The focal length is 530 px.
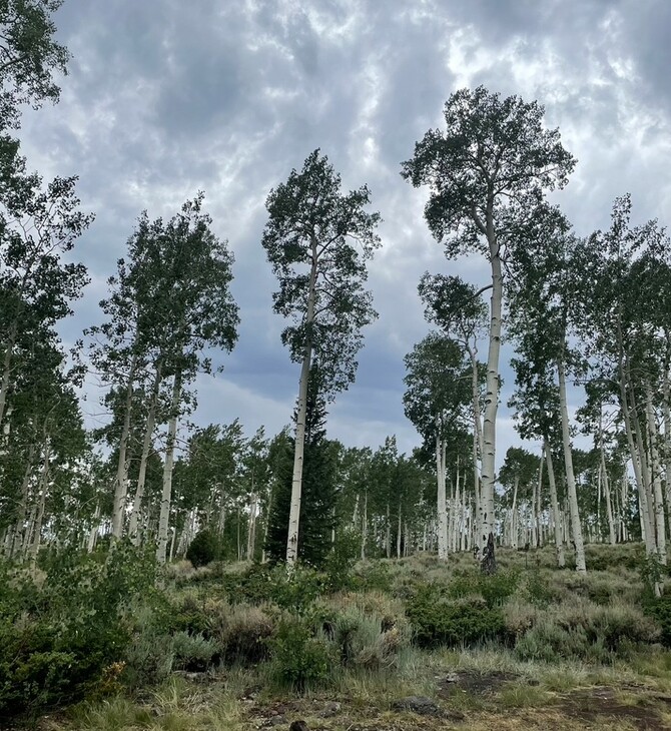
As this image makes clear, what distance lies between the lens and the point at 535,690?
608cm

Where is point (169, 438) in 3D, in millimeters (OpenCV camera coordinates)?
(-5411, 2370, 17281)

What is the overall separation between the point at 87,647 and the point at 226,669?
7.70 feet

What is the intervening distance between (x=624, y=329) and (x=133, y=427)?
16119mm

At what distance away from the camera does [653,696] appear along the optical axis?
6.00 m

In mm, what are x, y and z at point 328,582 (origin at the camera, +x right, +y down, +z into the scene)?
(-136, 4538, 11078)

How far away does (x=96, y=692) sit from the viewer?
16.0 feet

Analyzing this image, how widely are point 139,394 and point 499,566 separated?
1597 centimetres

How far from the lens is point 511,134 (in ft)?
51.4

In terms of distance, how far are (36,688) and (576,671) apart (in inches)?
250

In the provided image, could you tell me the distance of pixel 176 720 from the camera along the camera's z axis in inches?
180

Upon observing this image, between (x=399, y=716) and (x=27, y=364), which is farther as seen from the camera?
(x=27, y=364)

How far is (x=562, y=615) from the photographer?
9234mm

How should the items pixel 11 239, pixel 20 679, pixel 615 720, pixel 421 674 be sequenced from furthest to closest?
pixel 11 239, pixel 421 674, pixel 615 720, pixel 20 679

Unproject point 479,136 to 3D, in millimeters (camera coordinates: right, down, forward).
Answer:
(4306, -6856, 15859)

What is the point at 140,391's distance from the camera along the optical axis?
63.7 ft

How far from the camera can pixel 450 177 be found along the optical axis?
16.5 m

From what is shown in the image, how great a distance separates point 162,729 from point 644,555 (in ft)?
75.7

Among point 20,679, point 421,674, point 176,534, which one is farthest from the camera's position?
point 176,534

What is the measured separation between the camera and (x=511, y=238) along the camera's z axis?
15.7m

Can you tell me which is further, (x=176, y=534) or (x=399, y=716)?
(x=176, y=534)

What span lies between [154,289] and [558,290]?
13.9 m

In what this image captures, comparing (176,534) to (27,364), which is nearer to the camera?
(27,364)
